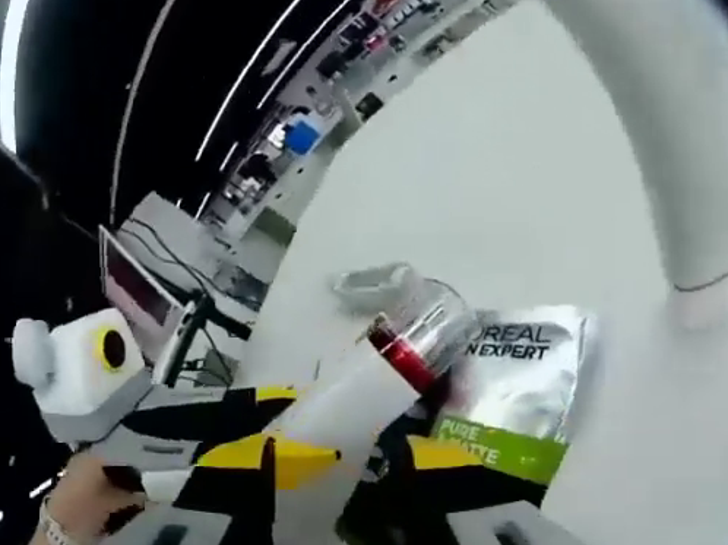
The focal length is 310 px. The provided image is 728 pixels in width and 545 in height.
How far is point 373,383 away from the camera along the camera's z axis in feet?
0.452

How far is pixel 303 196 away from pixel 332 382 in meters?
2.813

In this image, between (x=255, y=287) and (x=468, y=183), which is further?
(x=255, y=287)

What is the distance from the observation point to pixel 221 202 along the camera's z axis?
16.330 feet

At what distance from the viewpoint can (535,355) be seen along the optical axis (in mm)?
121

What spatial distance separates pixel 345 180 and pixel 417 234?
421mm

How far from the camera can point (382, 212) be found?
14.82 inches

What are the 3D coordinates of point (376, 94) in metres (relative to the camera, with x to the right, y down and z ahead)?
(0.115, -1.336, 2.024)

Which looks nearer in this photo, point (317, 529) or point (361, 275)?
point (317, 529)

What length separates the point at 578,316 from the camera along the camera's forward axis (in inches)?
4.55

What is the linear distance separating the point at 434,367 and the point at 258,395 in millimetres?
110

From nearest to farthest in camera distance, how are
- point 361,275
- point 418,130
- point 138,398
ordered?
point 138,398, point 361,275, point 418,130

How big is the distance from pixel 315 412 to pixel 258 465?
0.208 ft

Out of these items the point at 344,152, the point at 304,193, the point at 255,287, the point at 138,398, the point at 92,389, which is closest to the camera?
the point at 92,389

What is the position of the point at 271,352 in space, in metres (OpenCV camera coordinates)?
(-0.130, 0.112, 0.409)

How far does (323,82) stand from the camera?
440.4 cm

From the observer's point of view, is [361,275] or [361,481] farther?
[361,275]

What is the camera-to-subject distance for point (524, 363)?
0.407 ft

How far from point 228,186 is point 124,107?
2.851 meters

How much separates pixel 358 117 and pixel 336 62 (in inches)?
128.95

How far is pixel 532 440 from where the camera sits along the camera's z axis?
0.319 ft

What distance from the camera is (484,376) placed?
13.7 centimetres

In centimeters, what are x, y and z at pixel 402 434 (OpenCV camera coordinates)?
(2.3, 9.0, 15.4)
